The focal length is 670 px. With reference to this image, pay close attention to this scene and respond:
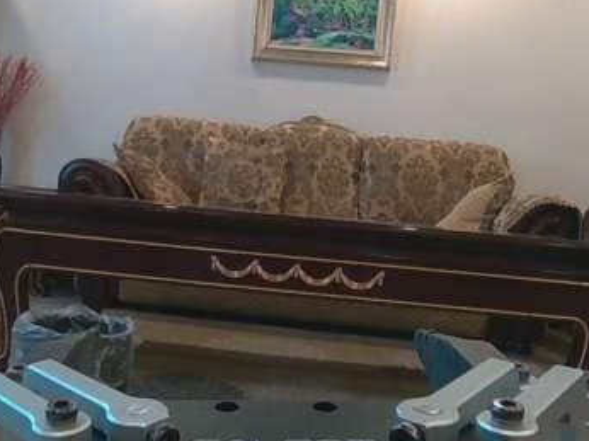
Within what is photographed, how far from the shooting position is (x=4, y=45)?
3843 mm

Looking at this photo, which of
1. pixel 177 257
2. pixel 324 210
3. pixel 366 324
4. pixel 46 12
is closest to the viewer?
pixel 177 257

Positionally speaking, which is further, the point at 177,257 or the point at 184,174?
the point at 184,174

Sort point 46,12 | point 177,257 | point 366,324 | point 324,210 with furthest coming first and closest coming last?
point 46,12, point 324,210, point 366,324, point 177,257

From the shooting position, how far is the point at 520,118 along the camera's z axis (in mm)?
3904

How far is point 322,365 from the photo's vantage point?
7.733 ft

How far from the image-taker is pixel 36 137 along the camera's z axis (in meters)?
3.852

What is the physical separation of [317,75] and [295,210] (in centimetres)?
89.9

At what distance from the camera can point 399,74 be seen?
389.4 centimetres

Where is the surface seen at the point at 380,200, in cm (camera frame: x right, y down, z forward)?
(43.7, -11.2, 354.4)

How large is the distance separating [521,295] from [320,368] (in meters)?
0.785

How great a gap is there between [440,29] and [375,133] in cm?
70.4

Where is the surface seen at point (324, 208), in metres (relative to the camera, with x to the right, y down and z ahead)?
(0.142, -0.066, 3.426)

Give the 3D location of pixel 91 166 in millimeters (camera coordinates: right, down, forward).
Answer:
(-928, -250, 2954)

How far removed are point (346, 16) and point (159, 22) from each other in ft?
3.620

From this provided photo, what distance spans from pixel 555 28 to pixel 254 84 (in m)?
1.742

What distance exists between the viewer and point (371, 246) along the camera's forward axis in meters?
1.792

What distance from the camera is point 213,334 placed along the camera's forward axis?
2.685 meters

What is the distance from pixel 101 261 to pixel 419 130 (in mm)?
2532

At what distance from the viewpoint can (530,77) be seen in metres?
3.900

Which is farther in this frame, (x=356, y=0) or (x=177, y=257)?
(x=356, y=0)

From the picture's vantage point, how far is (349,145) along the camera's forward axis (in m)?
3.640

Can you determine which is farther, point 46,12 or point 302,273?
point 46,12
